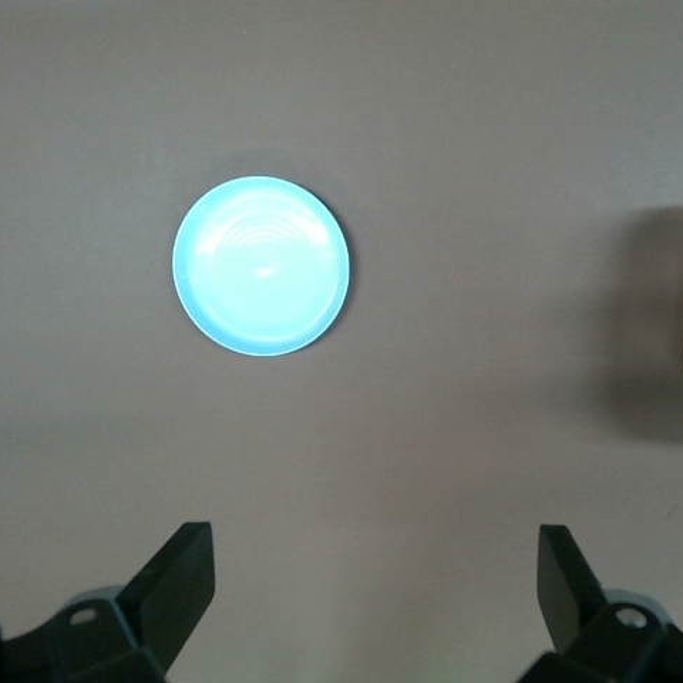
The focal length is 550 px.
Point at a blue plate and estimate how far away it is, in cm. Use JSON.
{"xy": [261, 252], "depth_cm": 58.4}
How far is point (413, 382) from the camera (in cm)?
60.8
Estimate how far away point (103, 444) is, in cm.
62.7
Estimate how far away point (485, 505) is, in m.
0.63
